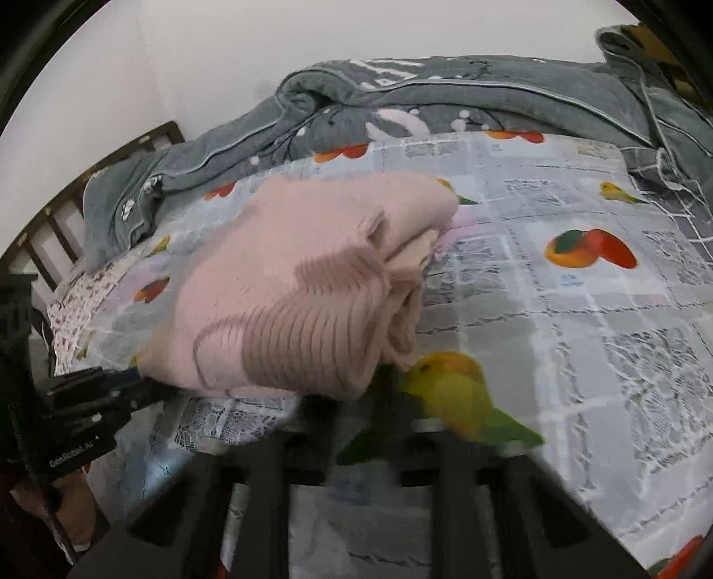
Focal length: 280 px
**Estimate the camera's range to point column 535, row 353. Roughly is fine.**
11 cm

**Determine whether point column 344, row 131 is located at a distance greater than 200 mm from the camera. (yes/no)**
yes

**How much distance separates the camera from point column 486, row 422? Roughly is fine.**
10 cm

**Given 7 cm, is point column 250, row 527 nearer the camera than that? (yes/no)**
yes

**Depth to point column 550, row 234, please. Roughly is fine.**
18 cm

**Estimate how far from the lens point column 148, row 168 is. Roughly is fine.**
58 cm

